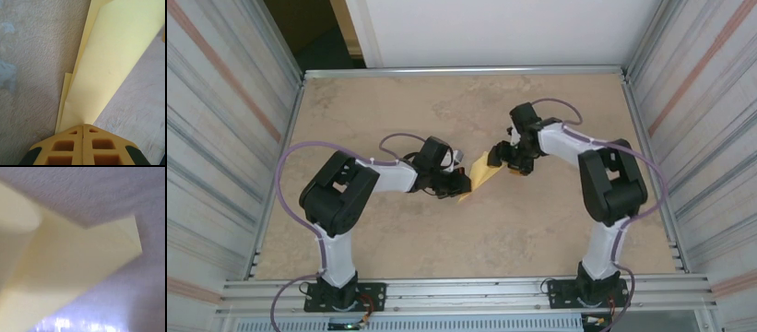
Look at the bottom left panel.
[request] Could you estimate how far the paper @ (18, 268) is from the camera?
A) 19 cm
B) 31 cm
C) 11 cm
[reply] C)
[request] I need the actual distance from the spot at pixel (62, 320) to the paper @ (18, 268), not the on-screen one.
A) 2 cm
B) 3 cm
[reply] B)
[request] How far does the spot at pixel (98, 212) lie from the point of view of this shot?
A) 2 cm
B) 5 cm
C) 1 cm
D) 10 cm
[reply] D)
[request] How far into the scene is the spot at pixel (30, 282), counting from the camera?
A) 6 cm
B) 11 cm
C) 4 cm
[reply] B)
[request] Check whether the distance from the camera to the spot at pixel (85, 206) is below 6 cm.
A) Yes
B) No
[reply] B)
